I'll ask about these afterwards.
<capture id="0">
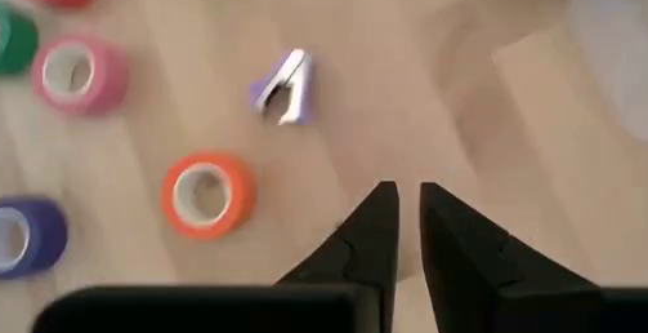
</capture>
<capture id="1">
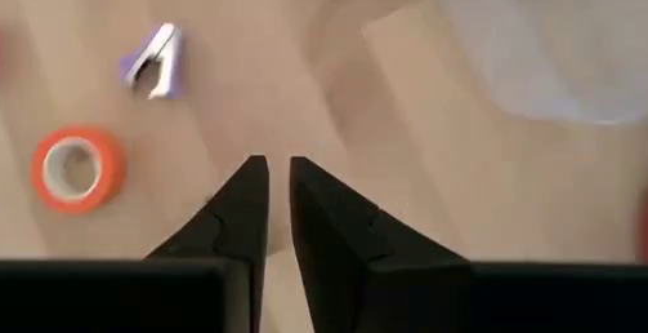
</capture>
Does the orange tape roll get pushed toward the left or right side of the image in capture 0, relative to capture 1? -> right
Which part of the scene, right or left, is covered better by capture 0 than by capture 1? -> left
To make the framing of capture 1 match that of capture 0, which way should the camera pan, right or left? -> left
